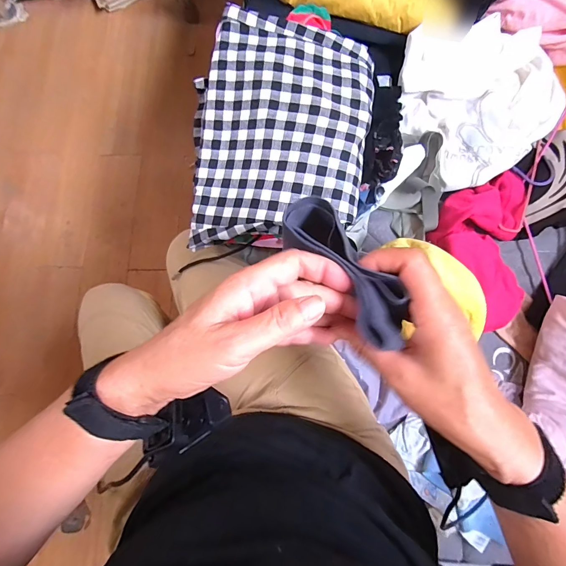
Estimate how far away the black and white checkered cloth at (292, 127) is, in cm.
42.7
